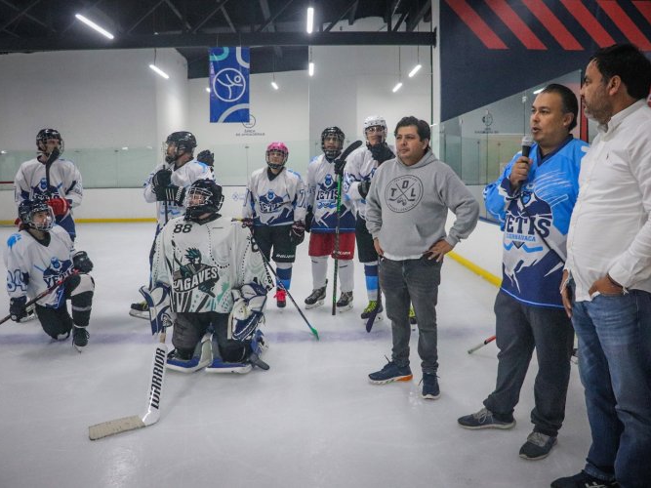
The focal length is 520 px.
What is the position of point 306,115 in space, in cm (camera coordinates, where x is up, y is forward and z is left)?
(369, 1498, 53)

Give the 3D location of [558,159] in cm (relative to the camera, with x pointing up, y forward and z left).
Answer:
(28, 174, -78)

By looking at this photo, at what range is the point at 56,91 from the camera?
12.5m

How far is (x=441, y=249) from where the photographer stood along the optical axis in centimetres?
235

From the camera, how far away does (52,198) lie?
3857 mm

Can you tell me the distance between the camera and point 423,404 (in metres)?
2.44

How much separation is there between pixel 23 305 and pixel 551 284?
2.93 m

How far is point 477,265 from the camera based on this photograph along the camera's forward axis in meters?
5.88

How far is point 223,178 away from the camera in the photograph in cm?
1368

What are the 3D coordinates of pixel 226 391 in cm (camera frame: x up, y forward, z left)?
(-74, 260, 49)

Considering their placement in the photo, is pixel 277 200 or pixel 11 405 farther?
pixel 277 200

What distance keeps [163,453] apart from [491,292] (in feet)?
11.9

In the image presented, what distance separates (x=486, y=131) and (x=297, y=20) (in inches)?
315

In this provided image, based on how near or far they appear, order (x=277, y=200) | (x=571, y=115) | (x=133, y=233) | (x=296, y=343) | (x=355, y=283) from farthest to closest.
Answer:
(x=133, y=233), (x=355, y=283), (x=277, y=200), (x=296, y=343), (x=571, y=115)

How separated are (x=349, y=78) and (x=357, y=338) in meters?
9.82

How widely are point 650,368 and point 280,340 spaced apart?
2371 millimetres

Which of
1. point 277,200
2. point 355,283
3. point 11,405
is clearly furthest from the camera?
point 355,283

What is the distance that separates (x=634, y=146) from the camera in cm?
133

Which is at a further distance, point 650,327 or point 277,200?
point 277,200

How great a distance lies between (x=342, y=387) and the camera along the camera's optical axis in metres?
2.66

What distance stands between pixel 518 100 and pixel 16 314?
498cm

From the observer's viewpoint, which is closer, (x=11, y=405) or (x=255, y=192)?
(x=11, y=405)

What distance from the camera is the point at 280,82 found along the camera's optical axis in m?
14.9
